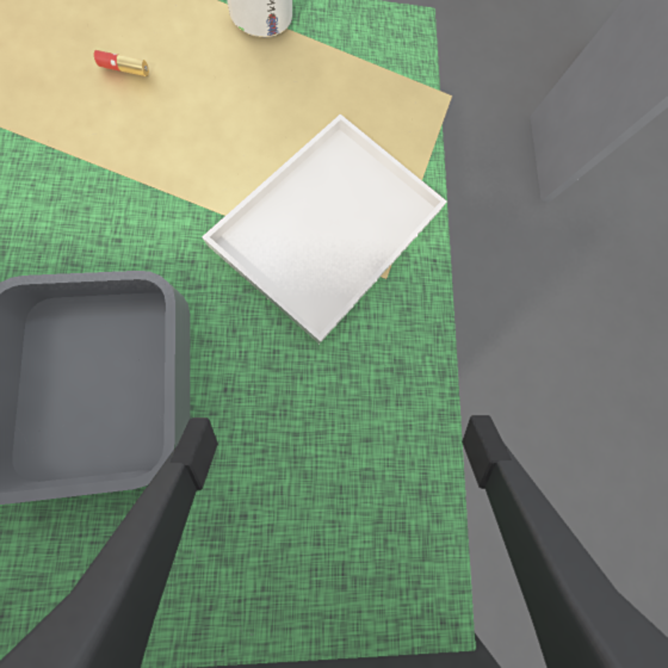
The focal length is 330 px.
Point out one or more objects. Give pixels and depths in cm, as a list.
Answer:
- tray [325,226]: 34.0 cm
- battery [121,62]: 34.5 cm

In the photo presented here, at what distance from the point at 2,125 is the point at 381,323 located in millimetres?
433

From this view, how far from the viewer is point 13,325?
279 millimetres

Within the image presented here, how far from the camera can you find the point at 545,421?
1114mm

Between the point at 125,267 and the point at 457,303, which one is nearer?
the point at 125,267

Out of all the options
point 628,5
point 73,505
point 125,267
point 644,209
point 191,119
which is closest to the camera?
point 73,505

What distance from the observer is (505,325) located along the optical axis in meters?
1.173

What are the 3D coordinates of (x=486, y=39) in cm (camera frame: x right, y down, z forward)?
(67.6, -130.6, 144.6)

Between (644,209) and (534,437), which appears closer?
(534,437)

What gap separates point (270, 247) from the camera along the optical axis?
329mm

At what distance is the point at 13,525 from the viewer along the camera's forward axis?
26.2 cm

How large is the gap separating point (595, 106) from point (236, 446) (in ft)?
4.848

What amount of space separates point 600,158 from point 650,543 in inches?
50.01

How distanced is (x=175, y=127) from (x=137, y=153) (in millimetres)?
50

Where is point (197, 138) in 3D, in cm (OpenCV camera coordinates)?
(-14.7, -20.9, 34.9)

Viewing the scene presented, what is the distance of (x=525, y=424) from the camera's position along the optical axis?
3.625 ft

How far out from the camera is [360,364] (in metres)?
0.317

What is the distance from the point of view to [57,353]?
28.9 cm
